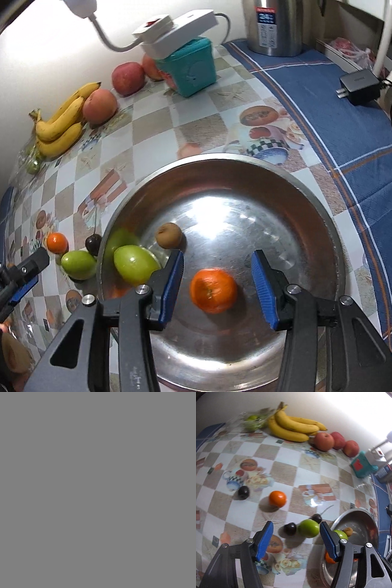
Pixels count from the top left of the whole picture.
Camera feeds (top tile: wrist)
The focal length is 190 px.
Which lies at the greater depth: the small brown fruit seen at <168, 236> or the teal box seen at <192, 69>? The teal box
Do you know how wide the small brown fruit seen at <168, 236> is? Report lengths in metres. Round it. Approx. 0.03 metres
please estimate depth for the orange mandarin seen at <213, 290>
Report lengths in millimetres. Approx. 134 millimetres
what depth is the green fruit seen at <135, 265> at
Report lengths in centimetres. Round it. Approx. 15 centimetres
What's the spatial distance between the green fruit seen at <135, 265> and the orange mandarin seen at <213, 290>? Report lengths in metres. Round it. Approx. 0.08 metres
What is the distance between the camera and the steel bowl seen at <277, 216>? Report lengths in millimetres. Approx. 173 millimetres
